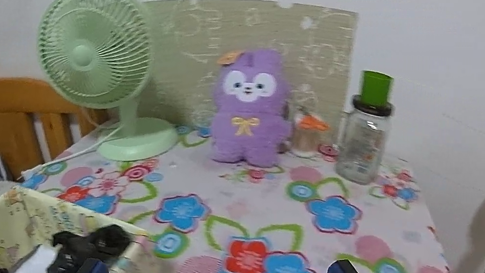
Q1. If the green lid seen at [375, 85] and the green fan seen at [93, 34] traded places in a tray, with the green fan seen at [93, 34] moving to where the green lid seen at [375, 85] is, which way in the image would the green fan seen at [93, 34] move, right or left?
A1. Right

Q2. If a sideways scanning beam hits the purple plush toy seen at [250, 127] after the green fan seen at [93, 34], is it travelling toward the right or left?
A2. Right

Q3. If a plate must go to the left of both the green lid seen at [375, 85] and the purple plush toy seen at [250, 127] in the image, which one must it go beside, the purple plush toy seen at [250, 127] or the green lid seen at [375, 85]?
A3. The purple plush toy

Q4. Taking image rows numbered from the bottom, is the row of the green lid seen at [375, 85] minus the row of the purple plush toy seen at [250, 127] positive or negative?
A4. Positive

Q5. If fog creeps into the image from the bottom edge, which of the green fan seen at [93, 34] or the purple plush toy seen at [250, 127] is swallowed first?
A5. The purple plush toy

